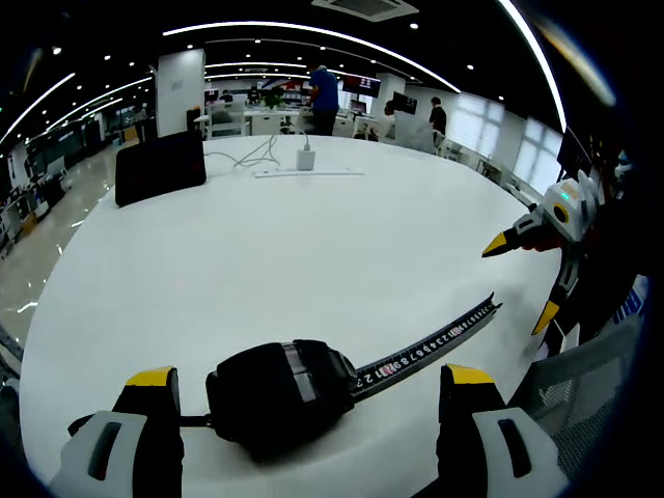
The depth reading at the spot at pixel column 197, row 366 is 0.15 m.
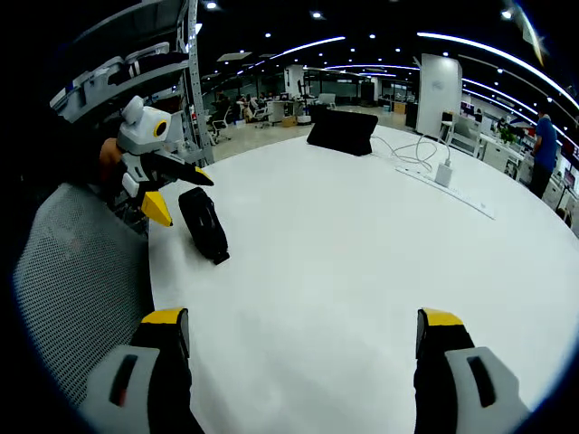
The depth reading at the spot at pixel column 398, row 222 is 0.29 m.
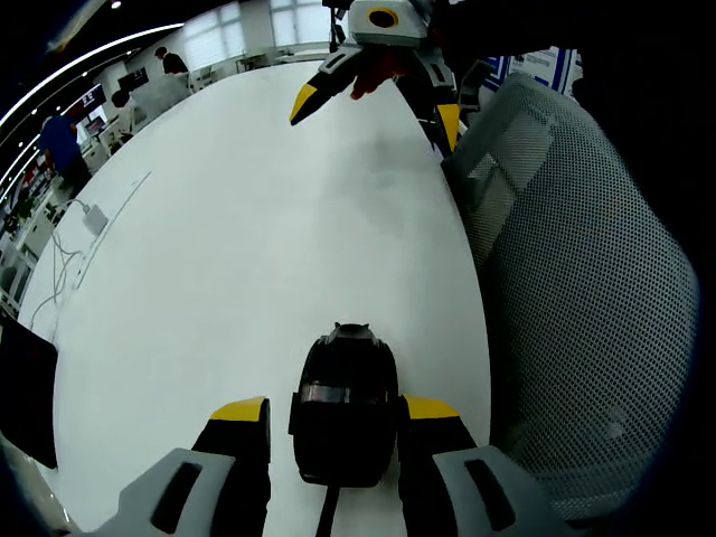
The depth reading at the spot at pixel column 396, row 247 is 0.22 m.
